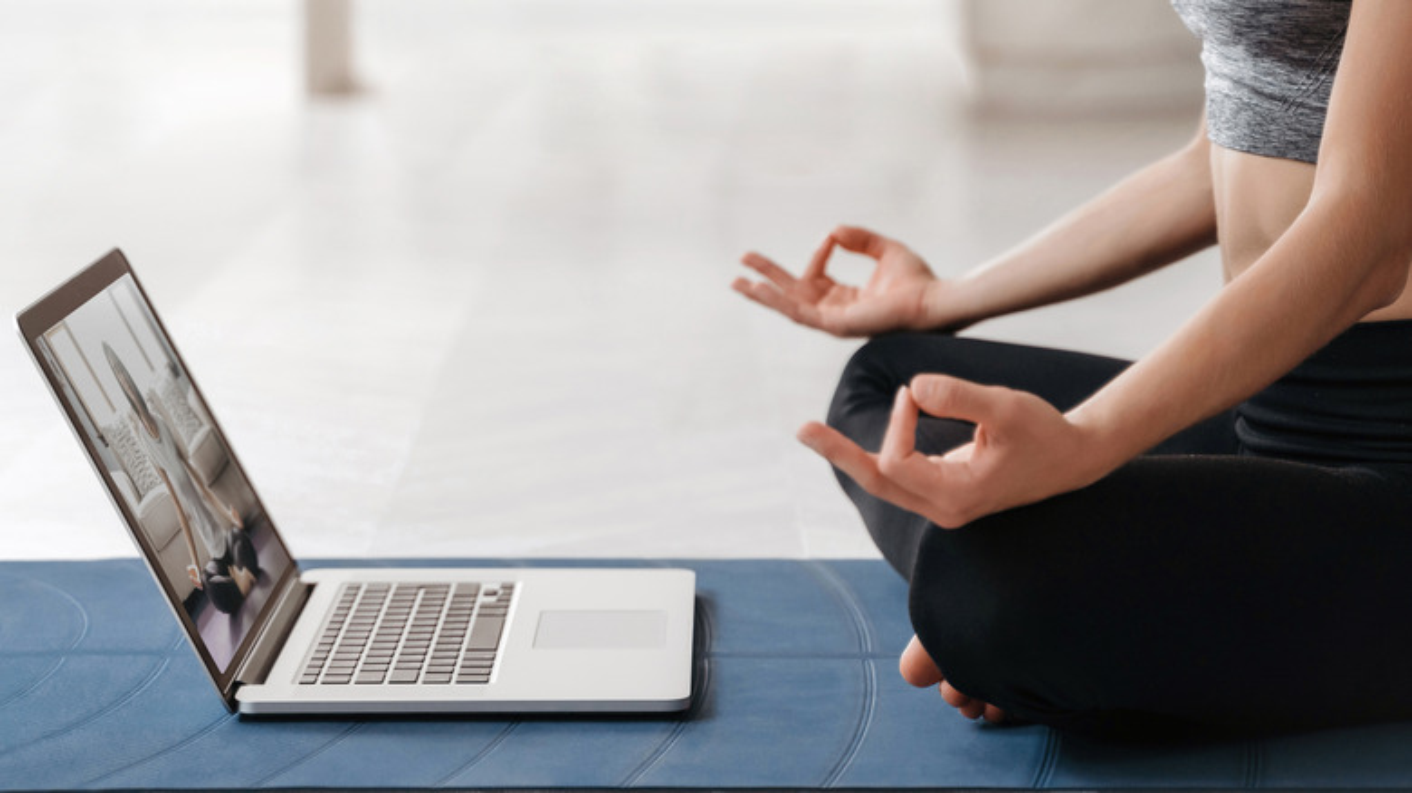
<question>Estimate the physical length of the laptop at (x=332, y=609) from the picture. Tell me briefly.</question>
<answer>The estimate for the length of the laptop at (x=332, y=609) is 38 centimeters.</answer>
